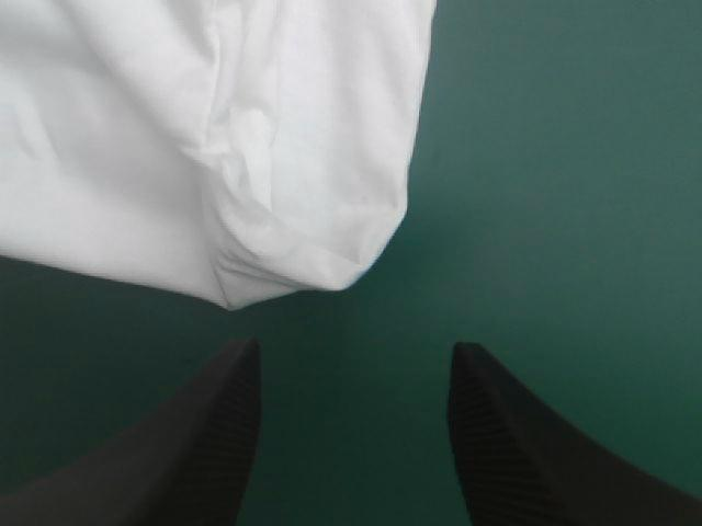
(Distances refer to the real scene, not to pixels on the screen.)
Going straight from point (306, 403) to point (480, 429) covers 10.8 cm.
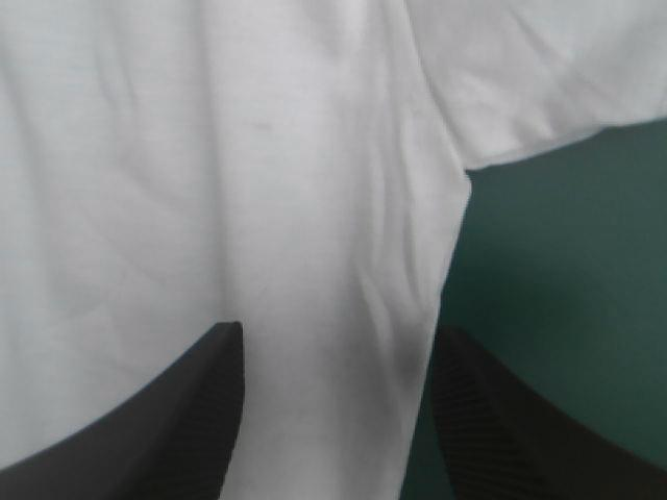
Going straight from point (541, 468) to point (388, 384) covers 8.0 cm.
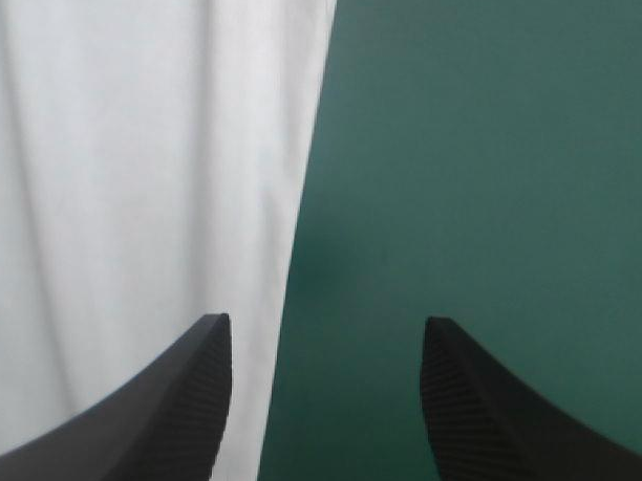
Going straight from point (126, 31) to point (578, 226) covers 21.4 cm.
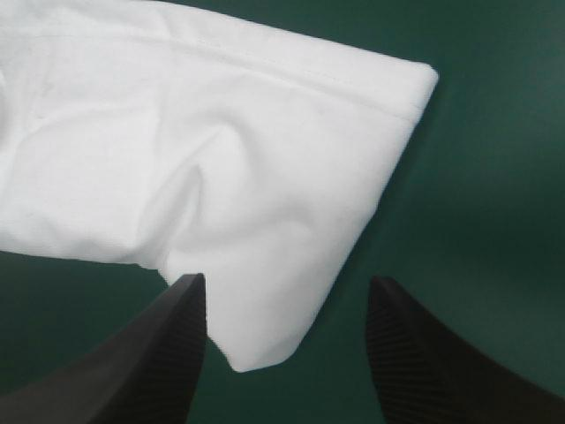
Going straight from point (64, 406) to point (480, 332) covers 15.8 cm.
